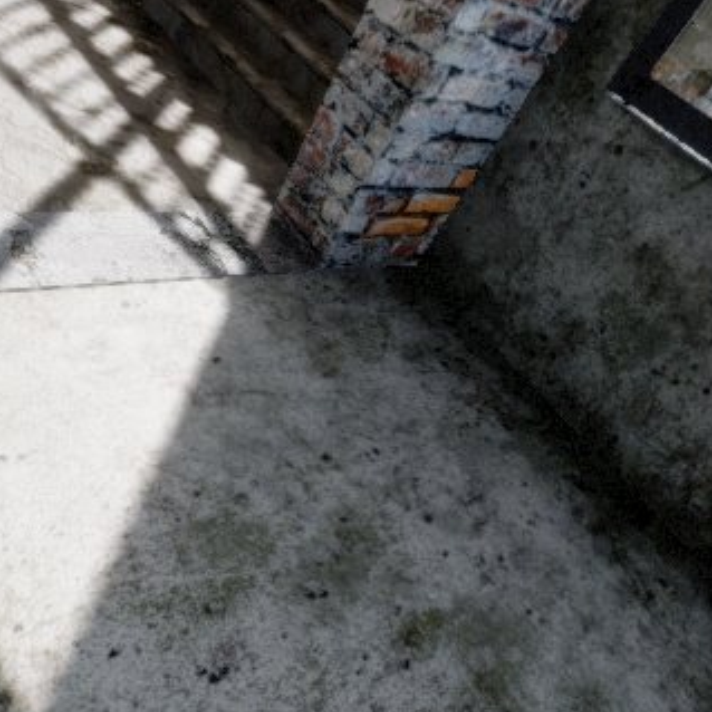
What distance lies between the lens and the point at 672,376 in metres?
2.15

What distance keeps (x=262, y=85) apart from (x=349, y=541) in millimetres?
2030

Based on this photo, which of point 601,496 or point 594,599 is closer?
point 594,599

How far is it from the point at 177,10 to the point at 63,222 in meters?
1.72

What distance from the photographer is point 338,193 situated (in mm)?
2237

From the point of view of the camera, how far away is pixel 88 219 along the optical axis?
1.94 metres

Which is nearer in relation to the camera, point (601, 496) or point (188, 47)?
point (601, 496)

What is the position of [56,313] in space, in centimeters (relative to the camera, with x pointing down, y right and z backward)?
(-10, -72, -164)

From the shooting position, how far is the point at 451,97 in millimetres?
2117

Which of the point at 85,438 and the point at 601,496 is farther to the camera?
the point at 601,496

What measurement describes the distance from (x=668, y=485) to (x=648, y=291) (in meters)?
0.57

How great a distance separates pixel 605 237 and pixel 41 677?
6.23 feet

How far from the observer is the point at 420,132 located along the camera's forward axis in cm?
215

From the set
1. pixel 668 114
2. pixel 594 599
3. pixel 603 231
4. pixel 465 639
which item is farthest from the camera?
pixel 603 231

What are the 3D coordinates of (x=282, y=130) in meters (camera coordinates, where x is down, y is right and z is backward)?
(-0.88, -0.30, -2.81)

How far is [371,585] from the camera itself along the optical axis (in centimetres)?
151

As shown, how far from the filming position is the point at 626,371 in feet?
7.35

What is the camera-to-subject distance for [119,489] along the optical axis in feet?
4.50

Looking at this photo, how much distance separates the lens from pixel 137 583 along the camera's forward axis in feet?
4.09

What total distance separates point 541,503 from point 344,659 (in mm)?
856

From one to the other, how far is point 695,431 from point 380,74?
1341 mm

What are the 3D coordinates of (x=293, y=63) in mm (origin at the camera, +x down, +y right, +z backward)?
(-1216, -275, -3002)

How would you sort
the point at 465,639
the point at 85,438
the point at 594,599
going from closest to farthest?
the point at 85,438
the point at 465,639
the point at 594,599
